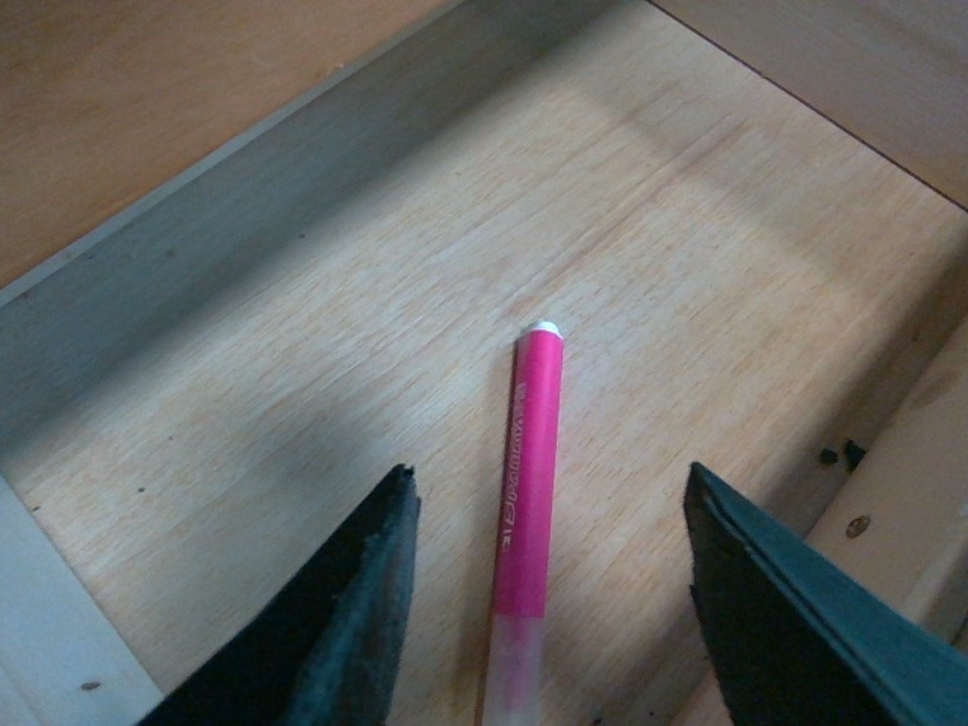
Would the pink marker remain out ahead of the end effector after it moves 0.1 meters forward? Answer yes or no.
no

